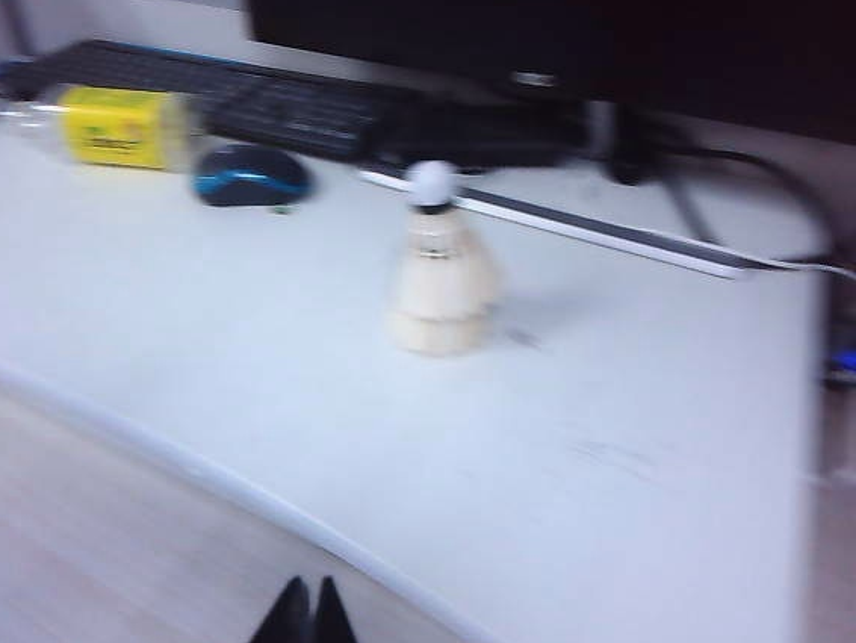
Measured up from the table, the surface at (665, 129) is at 3.1 cm.
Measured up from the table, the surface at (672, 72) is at 11.0 cm.
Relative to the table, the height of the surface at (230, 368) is 0.0 cm.
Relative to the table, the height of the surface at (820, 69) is 12.6 cm.
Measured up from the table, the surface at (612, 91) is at 9.0 cm.
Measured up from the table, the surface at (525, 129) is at 3.0 cm.
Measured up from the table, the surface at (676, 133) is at 2.8 cm.
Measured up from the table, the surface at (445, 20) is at 12.2 cm.
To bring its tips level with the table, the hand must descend 19.1 cm.
